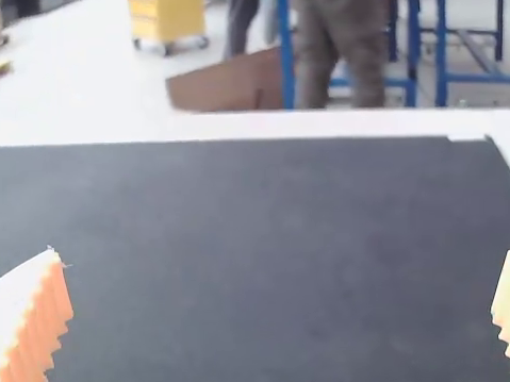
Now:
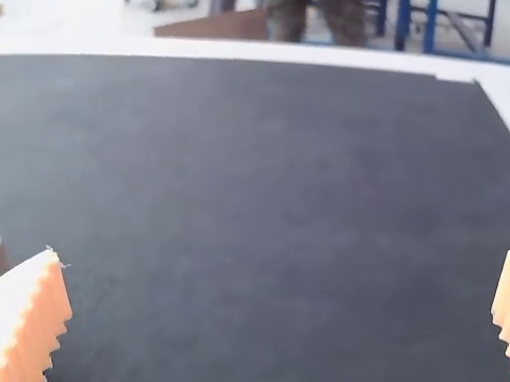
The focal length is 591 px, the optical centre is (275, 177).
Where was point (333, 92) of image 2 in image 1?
[347, 170]
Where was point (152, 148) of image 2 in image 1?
[173, 258]
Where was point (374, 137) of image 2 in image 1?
[389, 223]
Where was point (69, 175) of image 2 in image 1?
[95, 295]
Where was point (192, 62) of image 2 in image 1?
[204, 146]
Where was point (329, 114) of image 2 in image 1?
[344, 199]
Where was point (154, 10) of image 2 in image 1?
[165, 55]
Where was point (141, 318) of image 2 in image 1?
out of view
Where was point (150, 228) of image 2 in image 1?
[179, 352]
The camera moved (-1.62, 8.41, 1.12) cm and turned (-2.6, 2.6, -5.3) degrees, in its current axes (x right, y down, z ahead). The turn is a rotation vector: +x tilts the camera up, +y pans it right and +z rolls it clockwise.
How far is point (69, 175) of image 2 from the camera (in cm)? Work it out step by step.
In image 1: (95, 295)
Lens distortion: too large to triangulate
Depth ≈ 58.7 cm
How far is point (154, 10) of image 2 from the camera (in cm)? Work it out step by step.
In image 1: (165, 55)
Lens distortion: too large to triangulate
Depth ≈ 529.2 cm
